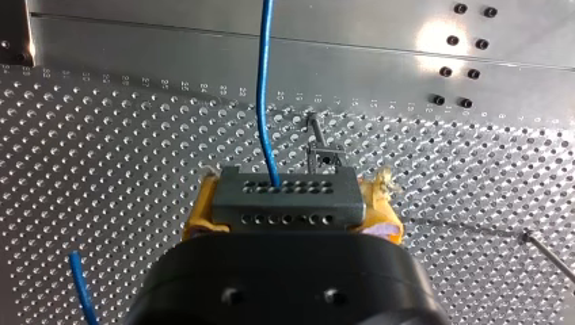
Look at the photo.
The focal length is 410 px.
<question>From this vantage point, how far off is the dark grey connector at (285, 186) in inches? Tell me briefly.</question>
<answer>Roughly 4.9 in from the viewpoint.</answer>
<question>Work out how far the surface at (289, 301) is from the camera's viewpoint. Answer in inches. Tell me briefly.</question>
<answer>Roughly 2.9 in.</answer>
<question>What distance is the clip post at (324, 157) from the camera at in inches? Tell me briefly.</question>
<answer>That's 13.4 in.</answer>
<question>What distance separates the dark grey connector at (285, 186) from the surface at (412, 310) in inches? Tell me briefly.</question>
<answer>Approximately 2.3 in.</answer>
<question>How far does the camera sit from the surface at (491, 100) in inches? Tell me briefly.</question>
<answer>The depth is 17.1 in.</answer>
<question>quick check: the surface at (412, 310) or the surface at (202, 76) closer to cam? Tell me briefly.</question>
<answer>The surface at (412, 310) is in front.</answer>
